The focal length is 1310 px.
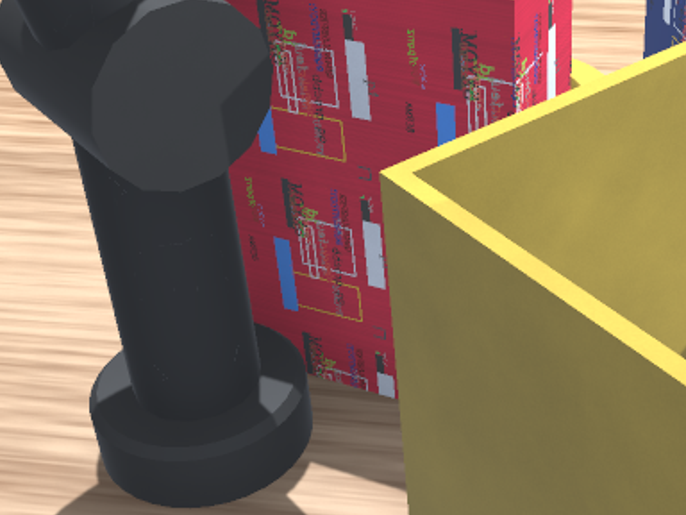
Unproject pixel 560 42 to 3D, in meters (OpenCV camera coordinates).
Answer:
(0.085, -0.085, 0.508)

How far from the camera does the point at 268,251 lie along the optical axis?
587 mm

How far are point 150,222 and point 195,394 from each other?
0.281ft

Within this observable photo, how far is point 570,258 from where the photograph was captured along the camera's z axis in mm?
399

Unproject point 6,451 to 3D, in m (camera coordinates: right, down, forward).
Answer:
(-0.149, 0.086, 0.599)

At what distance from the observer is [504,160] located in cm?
36.3

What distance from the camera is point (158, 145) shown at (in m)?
0.461

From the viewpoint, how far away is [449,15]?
0.472 meters

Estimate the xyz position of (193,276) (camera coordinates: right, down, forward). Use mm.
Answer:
(-57, 7, 511)

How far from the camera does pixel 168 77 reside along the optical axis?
17.76 inches

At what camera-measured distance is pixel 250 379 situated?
1.835 feet

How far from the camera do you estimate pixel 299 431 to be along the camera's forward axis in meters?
0.565

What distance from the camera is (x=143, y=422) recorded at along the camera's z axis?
21.77 inches
